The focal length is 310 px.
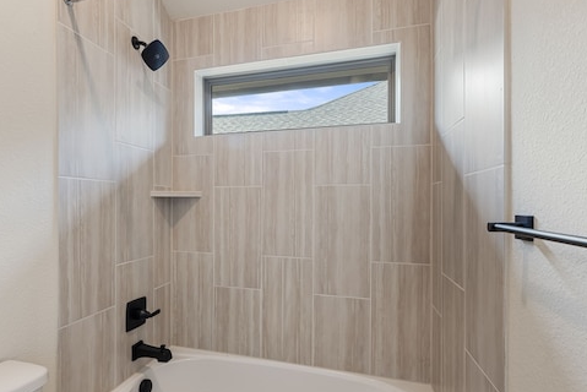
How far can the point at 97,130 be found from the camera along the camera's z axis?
1262 millimetres

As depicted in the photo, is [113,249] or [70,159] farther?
[113,249]

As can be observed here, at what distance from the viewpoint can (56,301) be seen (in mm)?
1046

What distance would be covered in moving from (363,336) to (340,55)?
1.46 metres

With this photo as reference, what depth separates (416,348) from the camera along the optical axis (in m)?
1.55

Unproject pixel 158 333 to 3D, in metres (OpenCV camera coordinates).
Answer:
(-0.76, 0.77, 1.67)

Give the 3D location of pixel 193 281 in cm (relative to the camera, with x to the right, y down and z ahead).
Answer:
(-60, 50, 177)

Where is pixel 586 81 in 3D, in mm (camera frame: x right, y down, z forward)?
(484, -190, 572)

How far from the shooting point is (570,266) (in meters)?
0.61

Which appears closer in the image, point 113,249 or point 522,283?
point 522,283

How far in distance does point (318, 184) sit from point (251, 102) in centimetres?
68

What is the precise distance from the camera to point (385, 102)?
1.75 m

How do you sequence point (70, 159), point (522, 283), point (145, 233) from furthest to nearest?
1. point (145, 233)
2. point (70, 159)
3. point (522, 283)

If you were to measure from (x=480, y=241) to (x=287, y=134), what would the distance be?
1.05 metres

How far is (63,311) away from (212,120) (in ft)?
4.26

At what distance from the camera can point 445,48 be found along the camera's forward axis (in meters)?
1.35

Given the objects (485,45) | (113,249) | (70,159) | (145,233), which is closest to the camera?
(485,45)

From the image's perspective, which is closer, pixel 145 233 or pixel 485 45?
pixel 485 45

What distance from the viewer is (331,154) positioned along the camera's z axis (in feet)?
5.43

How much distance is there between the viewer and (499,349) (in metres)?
0.81

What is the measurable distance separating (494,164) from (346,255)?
88cm

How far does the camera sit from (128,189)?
144cm

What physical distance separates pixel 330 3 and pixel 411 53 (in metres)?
0.49
